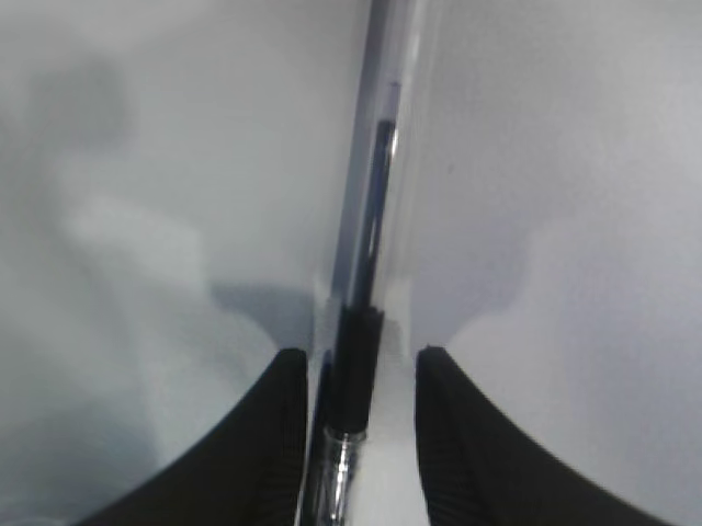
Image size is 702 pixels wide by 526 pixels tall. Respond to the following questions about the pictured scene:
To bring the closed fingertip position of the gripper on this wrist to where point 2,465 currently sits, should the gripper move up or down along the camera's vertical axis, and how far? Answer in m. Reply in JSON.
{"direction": "down", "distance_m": 0.024}

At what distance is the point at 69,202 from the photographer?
0.123 metres

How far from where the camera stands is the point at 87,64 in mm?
117

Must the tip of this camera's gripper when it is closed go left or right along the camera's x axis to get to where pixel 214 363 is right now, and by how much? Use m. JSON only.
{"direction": "left", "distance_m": 0.035}

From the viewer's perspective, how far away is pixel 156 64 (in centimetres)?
11.7

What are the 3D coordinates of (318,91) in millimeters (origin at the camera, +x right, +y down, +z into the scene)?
(-7, -34, 118)

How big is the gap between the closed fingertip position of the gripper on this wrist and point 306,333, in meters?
0.019

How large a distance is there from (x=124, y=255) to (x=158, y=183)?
1.9 cm

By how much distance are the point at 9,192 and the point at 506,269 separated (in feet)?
0.375

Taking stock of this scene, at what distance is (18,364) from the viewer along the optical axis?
0.131m

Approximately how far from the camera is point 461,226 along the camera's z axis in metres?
0.124

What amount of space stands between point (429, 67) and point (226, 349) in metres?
0.080

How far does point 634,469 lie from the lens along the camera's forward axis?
0.136m

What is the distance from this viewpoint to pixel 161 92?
11.8 cm

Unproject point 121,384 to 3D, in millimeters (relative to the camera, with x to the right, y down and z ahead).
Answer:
(-56, 34, 132)

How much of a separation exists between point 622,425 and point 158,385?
114mm

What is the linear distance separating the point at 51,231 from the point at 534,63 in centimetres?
11.4

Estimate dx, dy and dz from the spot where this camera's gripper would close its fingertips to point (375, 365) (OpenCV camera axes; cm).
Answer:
(0.3, -0.4, 0.5)

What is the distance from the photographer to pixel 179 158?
0.397ft

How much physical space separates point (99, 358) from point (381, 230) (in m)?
0.074

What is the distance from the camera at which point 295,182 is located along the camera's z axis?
12.2cm

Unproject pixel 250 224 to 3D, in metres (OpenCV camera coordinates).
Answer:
(-0.023, -0.005, 0.124)
